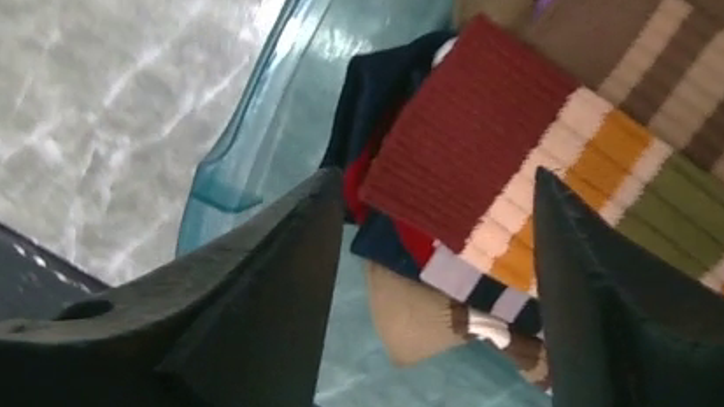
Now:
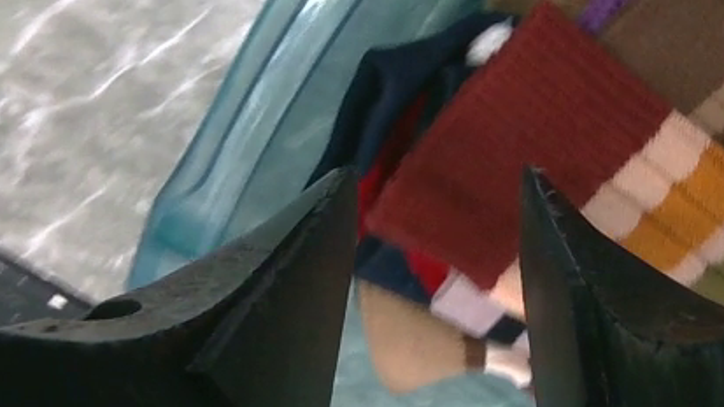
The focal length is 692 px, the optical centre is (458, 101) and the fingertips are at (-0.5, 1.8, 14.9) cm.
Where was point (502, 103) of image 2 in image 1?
[453, 91]
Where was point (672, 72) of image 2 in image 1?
[581, 59]
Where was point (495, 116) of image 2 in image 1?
[448, 101]
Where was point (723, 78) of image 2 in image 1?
[617, 59]
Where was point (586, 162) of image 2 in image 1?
[520, 132]
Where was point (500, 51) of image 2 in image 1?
[450, 53]
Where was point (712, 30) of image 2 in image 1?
[606, 24]
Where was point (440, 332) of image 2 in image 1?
[430, 300]
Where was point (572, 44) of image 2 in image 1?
[501, 41]
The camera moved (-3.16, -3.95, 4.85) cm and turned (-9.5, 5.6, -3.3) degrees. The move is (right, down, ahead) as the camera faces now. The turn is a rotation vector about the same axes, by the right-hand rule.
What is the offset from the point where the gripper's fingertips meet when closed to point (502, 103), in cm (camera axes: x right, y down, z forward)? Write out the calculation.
Same point in image 1: (453, 91)
Lens distortion: small
With the camera's turn undone = (453, 91) rotated by (9.5, -5.6, 3.3) degrees = (388, -28)
Disparity in y = -28 - 103 = -131 px
Pixels from centre = -28 - 101 = -129 px
Depth = (focal length * move down - pixels from centre * move ahead) / disparity = (692 * (-3.95) - (-129) * 4.85) / (-131) = (-2733.4 - (-625.65)) / (-131) = -2107.75 / (-131) = 16.1 cm
Right of the camera = (x - centre x) * depth / focal length = (502 - 458) * 16.1 / 692 = 1.0 cm
Down from the camera = (y - centre y) * depth / focal length = (103 - 101) * 16.1 / 692 = 0.0 cm
From the fingertips = (right, down, depth) - fingertips = (1.0, 0.0, 16.1) - (-0.5, 1.8, 14.9) = (1.5, -1.8, 1.2) cm
Between the fingers? no
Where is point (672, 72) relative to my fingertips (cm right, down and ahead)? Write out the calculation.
Same point in image 1: (581, 59)
Lens distortion: small
With the camera's turn undone = (581, 59) rotated by (9.5, -5.6, 3.3) degrees = (520, -52)
Disparity in x = 520 - 672 = -152 px
Pixels from centre = 520 - 458 = 62 px
Depth = (focal length * move right - pixels from centre * move ahead) / disparity = (692 * (-3.16) - 62 * 4.85) / (-152) = (-2186.72 - 300.7) / (-152) = -2487.42 / (-152) = 16.4 cm
Right of the camera = (x - centre x) * depth / focal length = (672 - 458) * 16.4 / 692 = 5.1 cm
Down from the camera = (y - centre y) * depth / focal length = (72 - 101) * 16.4 / 692 = -0.7 cm
From the fingertips = (right, down, depth) - fingertips = (5.1, -0.7, 16.4) - (-0.5, 1.8, 14.9) = (5.6, -2.5, 1.5) cm
Between the fingers? no
